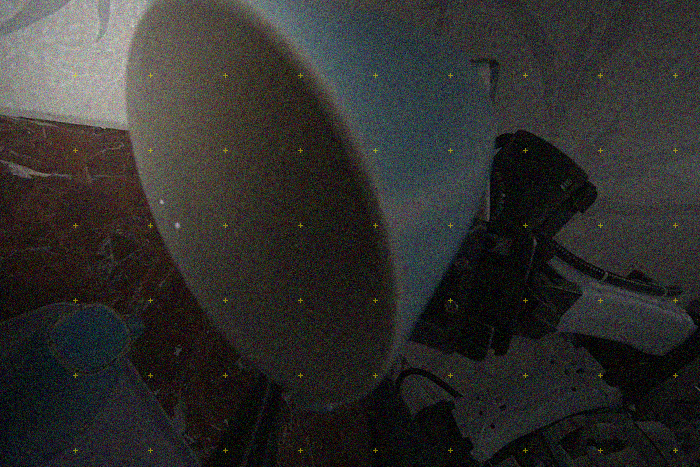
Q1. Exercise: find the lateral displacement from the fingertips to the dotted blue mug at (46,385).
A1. left by 7.2 inches

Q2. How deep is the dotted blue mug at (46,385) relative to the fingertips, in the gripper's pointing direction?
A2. 2.7 inches

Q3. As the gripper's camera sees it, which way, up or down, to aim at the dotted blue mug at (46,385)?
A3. down

